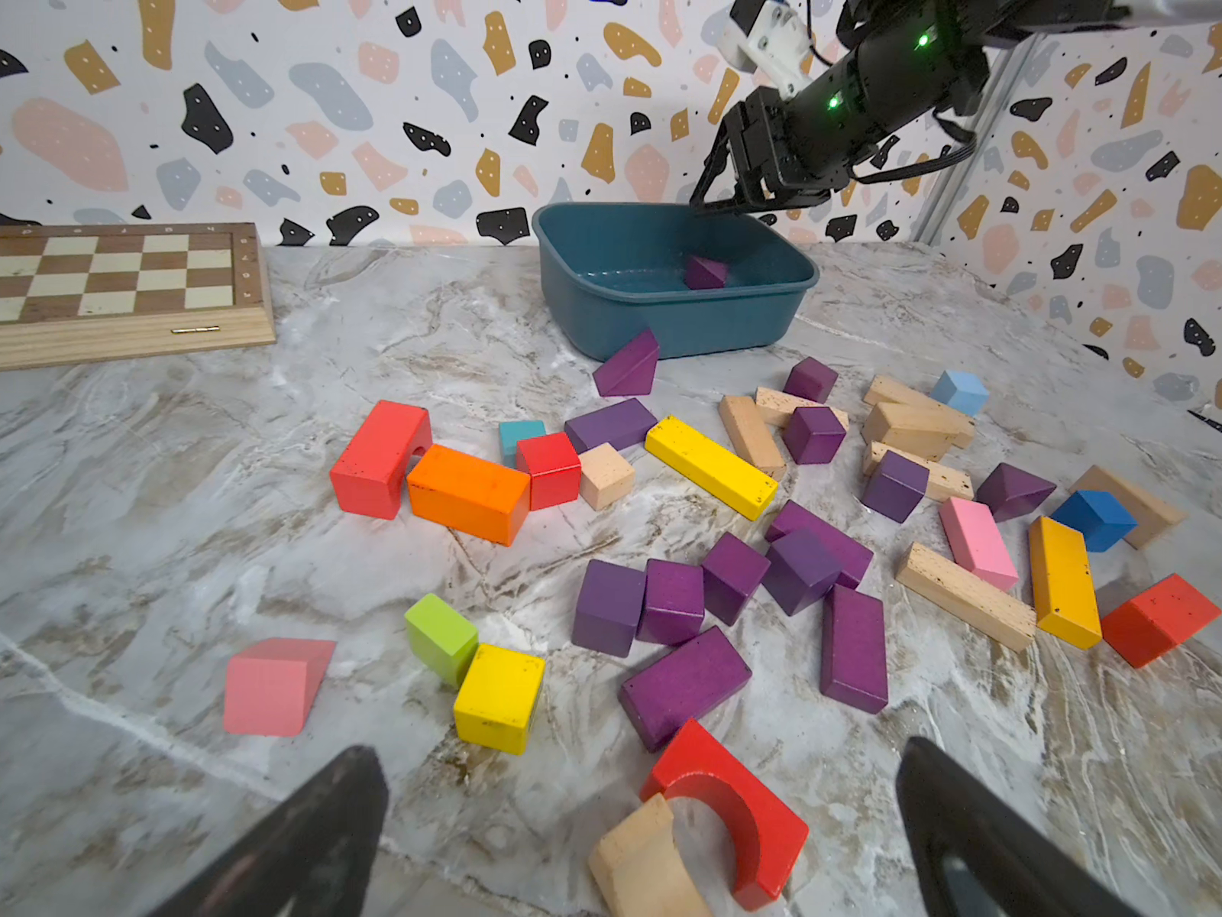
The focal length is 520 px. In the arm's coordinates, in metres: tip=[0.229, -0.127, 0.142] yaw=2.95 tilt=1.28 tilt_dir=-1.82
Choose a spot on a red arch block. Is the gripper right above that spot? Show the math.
Red arch block: at (698, 772)
Where the gripper would land: (575, 904)
Gap right in the picture ≈ 0.041 m
Gap up in the picture ≈ 0.034 m
Picture right, in the arm's axes = (cos(yaw), sin(yaw)) = (cos(2.95), sin(2.95)) = (-0.982, 0.190)
Picture up, in the arm's axes = (-sin(yaw), cos(yaw)) = (-0.190, -0.982)
Move = gap right × picture right + gap up × picture up = 0.041 × (-0.982, 0.190) + 0.034 × (-0.190, -0.982) = (-0.047, -0.026) m
Target = tip + move = (0.229, -0.127) + (-0.047, -0.026) = (0.182, -0.153) m
Length of the move = √((-0.047)² + (-0.026)²) = 0.054 m
Lined up (within 0.02 m)? 0.054 ≥ 0.02, so no
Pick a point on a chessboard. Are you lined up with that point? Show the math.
Chessboard: at (46, 281)
Where the gripper would land: (575, 904)
Gap right in the picture ≈ -0.345 m
Gap up in the picture ≈ 0.267 m
Picture right, in the arm's axes = (cos(yaw), sin(yaw)) = (cos(2.95), sin(2.95)) = (-0.982, 0.190)
Picture up, in the arm's axes = (-sin(yaw), cos(yaw)) = (-0.190, -0.982)
Move = gap right × picture right + gap up × picture up = -0.345 × (-0.982, 0.190) + 0.267 × (-0.190, -0.982) = (0.288, -0.328) m
Target = tip + move = (0.229, -0.127) + (0.288, -0.328) = (0.517, -0.455) m
Length of the move = √(0.288² + (-0.328)²) = 0.436 m
Lined up (within 0.02 m)? 0.436 ≥ 0.02, so no
